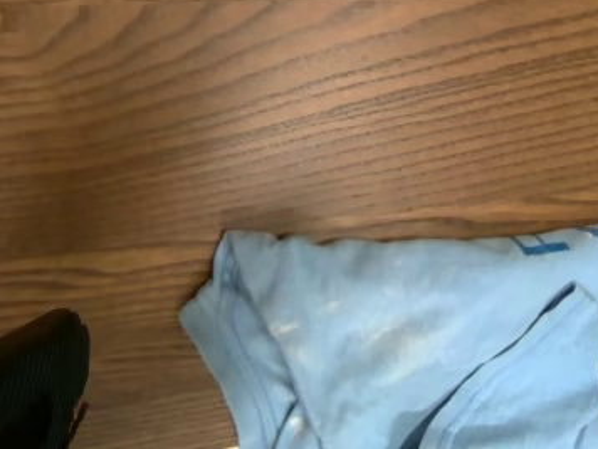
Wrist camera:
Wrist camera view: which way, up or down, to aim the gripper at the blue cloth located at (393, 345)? down
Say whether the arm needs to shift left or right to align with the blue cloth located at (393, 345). right
